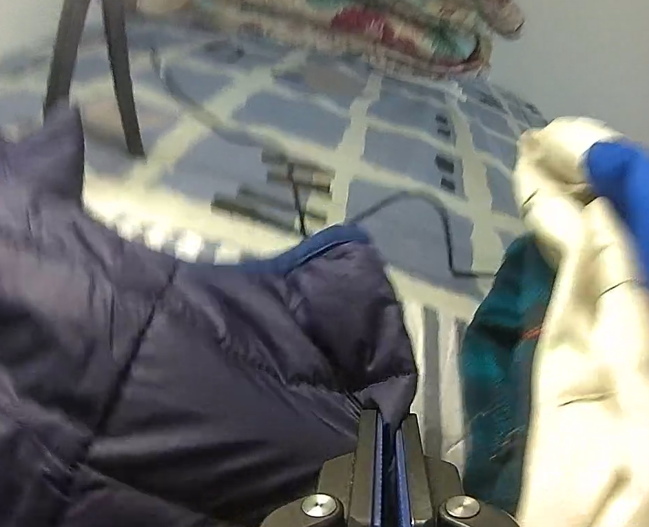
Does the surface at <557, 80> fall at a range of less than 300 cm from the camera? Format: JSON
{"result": true}

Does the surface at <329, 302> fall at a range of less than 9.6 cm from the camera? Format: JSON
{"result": false}

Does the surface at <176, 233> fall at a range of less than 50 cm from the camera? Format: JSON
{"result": true}

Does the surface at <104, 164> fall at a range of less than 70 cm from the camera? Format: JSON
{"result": true}

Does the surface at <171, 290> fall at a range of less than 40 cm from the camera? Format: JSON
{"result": true}

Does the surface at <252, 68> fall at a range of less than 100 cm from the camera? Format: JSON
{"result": true}

